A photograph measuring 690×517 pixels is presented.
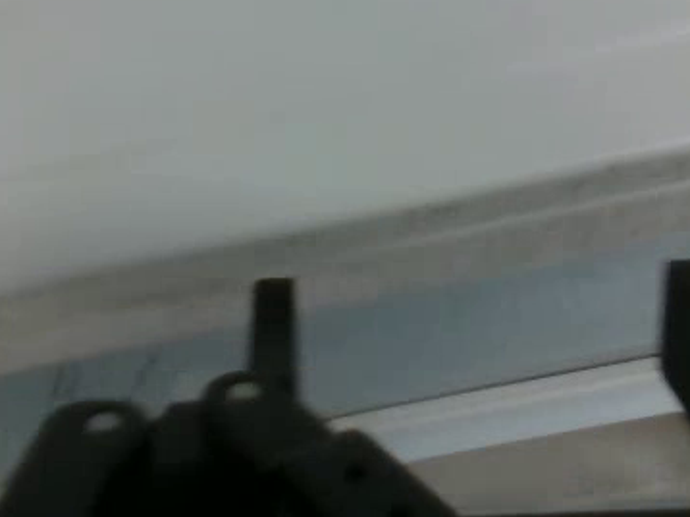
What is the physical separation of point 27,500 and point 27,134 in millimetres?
102

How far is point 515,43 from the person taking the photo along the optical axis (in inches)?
8.09

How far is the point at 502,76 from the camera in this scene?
20.6 centimetres

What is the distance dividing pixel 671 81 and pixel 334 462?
0.116 meters

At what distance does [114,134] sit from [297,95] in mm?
34

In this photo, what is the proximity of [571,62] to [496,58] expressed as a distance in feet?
0.043

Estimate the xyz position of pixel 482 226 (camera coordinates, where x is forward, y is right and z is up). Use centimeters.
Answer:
(21.7, 2.5, 0.6)

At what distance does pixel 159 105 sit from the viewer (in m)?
0.208

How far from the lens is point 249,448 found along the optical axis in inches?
5.13

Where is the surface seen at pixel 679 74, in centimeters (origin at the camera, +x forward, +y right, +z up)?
(20.5, 5.8, 3.2)

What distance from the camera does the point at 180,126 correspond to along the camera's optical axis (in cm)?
20.8

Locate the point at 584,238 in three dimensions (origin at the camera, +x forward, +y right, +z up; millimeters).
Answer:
(224, 45, 4)

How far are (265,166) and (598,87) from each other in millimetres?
60

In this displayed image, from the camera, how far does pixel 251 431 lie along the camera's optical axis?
134mm

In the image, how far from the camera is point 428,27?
206 mm

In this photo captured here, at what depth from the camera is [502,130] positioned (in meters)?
0.207

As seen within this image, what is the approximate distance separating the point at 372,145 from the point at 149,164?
41mm

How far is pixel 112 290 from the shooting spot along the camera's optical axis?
0.217 metres
